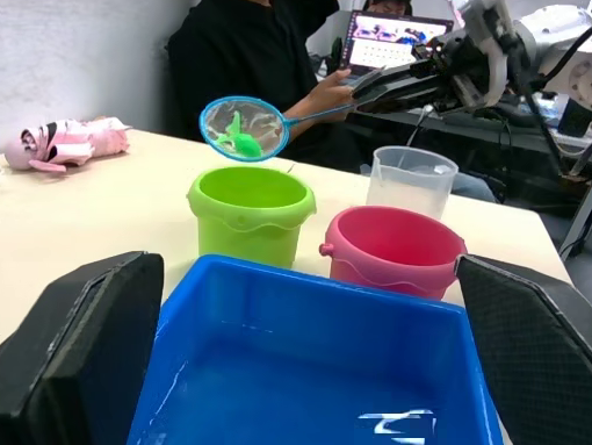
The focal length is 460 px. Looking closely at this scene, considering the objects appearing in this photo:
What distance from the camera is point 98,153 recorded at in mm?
672

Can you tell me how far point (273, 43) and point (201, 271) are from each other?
2.794ft

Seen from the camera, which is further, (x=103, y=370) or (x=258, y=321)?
(x=258, y=321)

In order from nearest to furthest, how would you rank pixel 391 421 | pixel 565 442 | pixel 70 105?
1. pixel 565 442
2. pixel 391 421
3. pixel 70 105

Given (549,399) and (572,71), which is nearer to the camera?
(549,399)

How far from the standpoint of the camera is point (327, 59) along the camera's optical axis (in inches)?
60.10

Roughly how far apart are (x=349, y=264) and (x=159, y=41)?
0.790 meters

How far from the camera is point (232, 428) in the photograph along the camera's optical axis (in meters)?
0.264

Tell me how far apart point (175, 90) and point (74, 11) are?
0.297 m

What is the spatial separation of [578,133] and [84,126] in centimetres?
113.3

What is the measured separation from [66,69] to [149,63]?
0.203 metres

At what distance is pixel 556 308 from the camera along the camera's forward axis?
0.066m

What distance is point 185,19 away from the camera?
0.981m

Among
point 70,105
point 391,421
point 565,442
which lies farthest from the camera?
point 70,105

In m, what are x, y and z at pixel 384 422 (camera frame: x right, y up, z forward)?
(0.056, -0.126, 0.283)

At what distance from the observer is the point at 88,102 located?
799 mm

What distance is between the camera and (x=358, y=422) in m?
0.281

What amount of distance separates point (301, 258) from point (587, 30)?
307 millimetres

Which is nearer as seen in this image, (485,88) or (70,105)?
(485,88)

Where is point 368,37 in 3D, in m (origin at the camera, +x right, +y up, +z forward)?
(0.220, 0.565, 1.419)

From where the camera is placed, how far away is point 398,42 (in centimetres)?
138.7

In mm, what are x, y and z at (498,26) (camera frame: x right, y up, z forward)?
(147, 143, 335)

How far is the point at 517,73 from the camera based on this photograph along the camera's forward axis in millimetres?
361
